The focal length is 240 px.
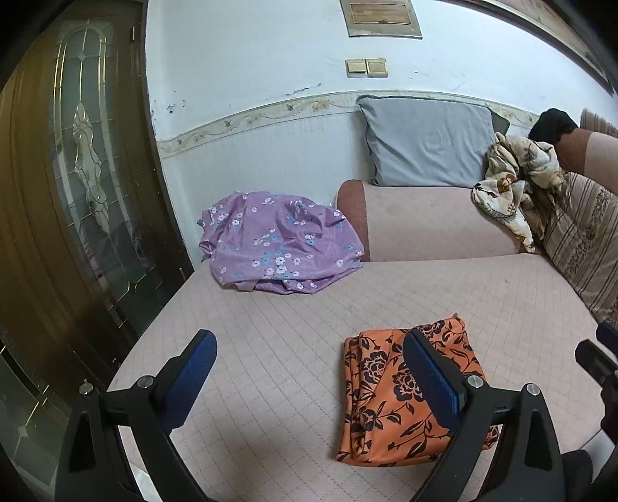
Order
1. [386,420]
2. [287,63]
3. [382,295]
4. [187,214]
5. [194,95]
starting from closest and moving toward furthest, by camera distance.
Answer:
[386,420], [382,295], [287,63], [194,95], [187,214]

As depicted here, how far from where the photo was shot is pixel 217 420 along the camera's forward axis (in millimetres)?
325

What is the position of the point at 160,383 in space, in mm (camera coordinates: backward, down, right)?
(-66, 42, -53)

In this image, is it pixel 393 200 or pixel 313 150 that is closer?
pixel 393 200

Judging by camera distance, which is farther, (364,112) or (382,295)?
(364,112)

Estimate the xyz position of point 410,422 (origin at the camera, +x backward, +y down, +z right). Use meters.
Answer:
(-0.247, 0.210, 0.137)

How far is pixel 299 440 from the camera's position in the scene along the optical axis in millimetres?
293

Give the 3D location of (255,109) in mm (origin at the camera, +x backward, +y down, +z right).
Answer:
(-854, -683, -229)

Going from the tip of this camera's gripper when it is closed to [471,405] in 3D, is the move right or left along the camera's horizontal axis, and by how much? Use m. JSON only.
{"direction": "right", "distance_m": 0.052}

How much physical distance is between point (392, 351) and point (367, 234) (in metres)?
0.459

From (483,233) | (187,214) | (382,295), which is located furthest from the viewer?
(187,214)

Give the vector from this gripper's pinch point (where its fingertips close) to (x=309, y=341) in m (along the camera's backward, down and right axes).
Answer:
(-0.352, 0.124, 0.004)

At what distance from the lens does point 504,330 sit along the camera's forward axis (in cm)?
39.0

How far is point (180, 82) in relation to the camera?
794 millimetres

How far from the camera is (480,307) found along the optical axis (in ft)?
1.548

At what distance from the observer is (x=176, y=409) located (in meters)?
0.064

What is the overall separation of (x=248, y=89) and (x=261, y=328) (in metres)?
0.974

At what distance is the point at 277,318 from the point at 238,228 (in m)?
0.427

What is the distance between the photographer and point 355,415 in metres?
0.266

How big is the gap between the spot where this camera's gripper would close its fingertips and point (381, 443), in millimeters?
224

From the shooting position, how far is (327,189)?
986mm

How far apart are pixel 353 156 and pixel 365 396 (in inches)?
34.98

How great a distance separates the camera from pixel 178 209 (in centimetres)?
108.9

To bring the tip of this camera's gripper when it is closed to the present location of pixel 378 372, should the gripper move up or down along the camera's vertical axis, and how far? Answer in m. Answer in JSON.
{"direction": "down", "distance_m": 0.126}

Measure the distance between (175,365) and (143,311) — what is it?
1.060 metres

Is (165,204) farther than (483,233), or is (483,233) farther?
(165,204)

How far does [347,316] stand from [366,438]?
0.329 metres
